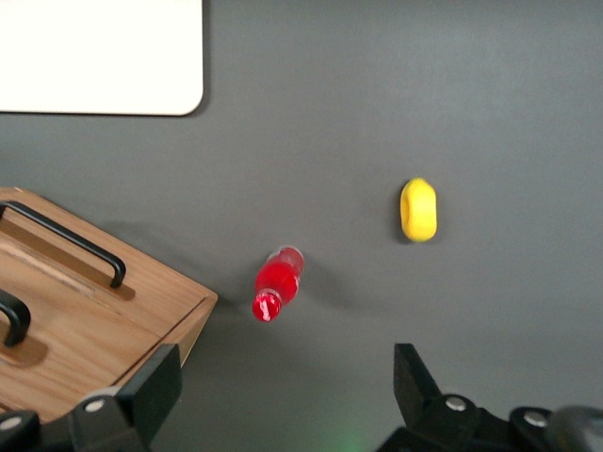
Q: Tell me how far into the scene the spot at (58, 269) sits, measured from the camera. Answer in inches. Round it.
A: ~15 in
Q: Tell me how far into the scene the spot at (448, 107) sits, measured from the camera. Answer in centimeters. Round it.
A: ~50 cm
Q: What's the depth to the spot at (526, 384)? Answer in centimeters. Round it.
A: ~56 cm
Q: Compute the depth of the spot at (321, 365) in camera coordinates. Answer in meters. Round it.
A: ~0.56 m
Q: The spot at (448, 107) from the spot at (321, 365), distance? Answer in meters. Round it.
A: ~0.42 m
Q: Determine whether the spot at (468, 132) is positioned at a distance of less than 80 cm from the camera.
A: Yes
